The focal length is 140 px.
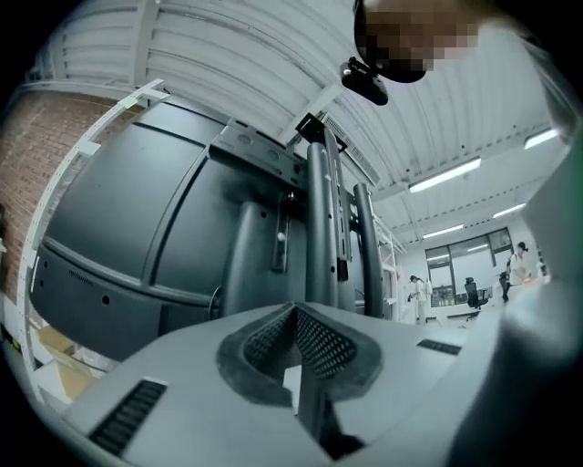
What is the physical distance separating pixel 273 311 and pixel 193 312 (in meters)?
0.164

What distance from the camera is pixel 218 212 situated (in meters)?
0.251

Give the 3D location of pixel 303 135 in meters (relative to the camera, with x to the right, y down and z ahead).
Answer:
(0.059, -0.484, 0.578)

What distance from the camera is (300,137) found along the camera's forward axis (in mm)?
1406

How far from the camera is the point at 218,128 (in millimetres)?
316

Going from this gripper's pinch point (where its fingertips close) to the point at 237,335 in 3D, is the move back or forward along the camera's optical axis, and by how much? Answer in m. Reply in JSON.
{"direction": "back", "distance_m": 0.047}

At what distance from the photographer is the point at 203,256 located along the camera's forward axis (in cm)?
21.1

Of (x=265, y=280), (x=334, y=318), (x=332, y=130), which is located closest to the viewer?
(x=334, y=318)

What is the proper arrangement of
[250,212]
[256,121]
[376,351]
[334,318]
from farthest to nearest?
1. [256,121]
2. [250,212]
3. [334,318]
4. [376,351]

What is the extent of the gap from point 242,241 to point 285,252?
0.282 ft

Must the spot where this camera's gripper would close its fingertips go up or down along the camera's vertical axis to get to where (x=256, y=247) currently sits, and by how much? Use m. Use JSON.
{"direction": "up", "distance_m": 0.032}

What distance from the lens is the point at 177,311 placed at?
153mm

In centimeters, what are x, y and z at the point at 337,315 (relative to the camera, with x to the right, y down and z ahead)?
(3.2, 5.5, 8.5)

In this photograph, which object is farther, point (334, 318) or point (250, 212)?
point (250, 212)

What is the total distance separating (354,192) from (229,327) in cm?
48.7

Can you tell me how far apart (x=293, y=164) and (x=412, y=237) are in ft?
16.201

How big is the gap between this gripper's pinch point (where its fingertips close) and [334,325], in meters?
0.042

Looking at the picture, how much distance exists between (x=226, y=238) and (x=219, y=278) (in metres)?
0.075

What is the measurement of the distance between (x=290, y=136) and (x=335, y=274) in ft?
5.600

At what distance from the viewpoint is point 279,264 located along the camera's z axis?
25.4cm

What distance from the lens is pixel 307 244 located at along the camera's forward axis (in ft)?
0.754

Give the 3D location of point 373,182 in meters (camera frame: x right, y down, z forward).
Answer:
(1.161, -0.744, 1.707)

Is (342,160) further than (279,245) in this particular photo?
Yes

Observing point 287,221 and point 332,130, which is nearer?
point 287,221

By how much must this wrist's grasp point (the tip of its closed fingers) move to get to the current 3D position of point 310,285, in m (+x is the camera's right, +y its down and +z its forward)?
(0.020, 0.023, 0.089)

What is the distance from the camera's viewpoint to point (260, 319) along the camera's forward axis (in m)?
0.082

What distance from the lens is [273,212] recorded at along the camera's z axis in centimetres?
29.0
